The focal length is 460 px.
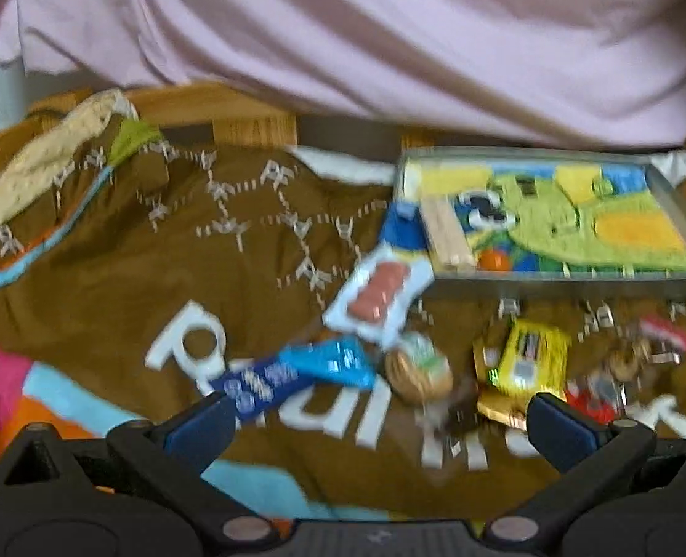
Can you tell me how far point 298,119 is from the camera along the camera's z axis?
60.3cm

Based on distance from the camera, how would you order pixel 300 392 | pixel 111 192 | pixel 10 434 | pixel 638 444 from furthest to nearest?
pixel 111 192
pixel 300 392
pixel 10 434
pixel 638 444

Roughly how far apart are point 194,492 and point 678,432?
0.301m

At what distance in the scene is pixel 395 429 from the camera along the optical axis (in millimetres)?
285

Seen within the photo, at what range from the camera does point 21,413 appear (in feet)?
0.743

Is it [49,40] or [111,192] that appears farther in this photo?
[49,40]

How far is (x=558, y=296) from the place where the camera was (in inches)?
15.21

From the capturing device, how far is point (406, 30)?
1.605ft

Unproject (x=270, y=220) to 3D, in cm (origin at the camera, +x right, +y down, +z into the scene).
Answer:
(-7.6, -6.0, 46.6)

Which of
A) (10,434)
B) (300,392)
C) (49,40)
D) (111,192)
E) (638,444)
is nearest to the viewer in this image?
(638,444)

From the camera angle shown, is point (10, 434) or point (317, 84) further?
point (317, 84)

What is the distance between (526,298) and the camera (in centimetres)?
39.4

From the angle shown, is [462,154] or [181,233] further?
[462,154]

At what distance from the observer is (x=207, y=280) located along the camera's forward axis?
0.365 metres

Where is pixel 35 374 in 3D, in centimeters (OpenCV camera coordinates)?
(-20.3, 6.1, 24.6)

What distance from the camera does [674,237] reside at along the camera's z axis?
0.431 metres

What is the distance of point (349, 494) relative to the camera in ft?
0.759

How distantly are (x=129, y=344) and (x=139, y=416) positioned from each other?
0.199ft

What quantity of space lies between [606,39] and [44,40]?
81.2 cm

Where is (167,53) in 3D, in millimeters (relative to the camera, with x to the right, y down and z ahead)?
(-261, -325, 575)

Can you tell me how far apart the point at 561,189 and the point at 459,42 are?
0.230m

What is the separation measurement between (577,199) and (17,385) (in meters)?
0.598

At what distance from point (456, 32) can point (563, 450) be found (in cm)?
55.6
